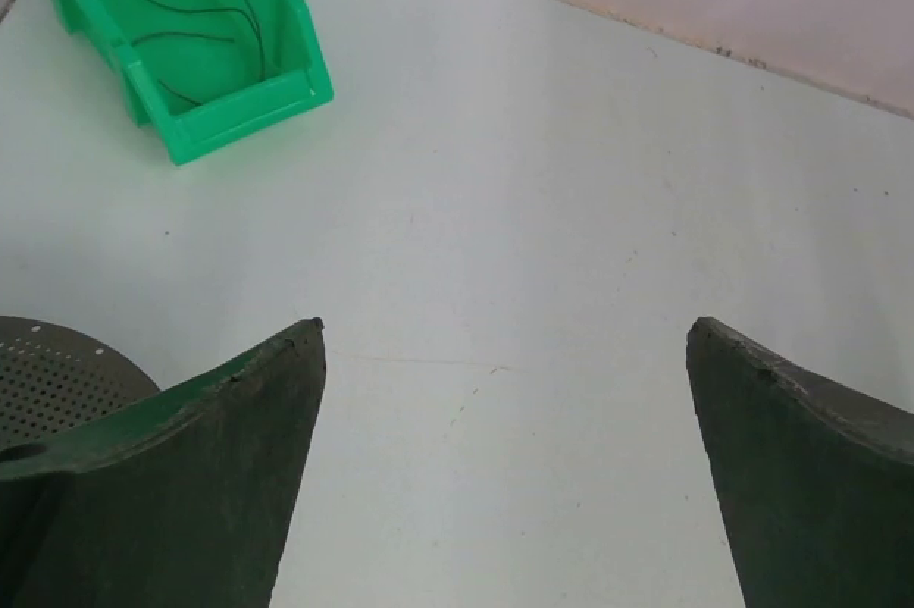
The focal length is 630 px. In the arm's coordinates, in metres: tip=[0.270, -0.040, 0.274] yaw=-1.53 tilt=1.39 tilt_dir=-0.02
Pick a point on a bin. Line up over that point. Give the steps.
Bin: at (238, 116)
Where the gripper would land: (365, 501)
Gap right in the image ≈ -0.113 m
Gap up in the image ≈ 0.229 m
Image right, in the arm's axes = (cos(yaw), sin(yaw)) = (cos(-1.53), sin(-1.53)) = (0.041, -0.999)
Image up, in the arm's axes = (-sin(yaw), cos(yaw)) = (0.999, 0.041)
Move = gap right · image right + gap up · image up = -0.113 · (0.041, -0.999) + 0.229 · (0.999, 0.041) = (0.224, 0.122) m
Goal = tip + move = (0.270, -0.040) + (0.224, 0.122) = (0.494, 0.082) m
Length of the move = √(0.224² + 0.122²) = 0.255 m
Lined up already (within 0.02 m)? 0.255 ≥ 0.02, so no
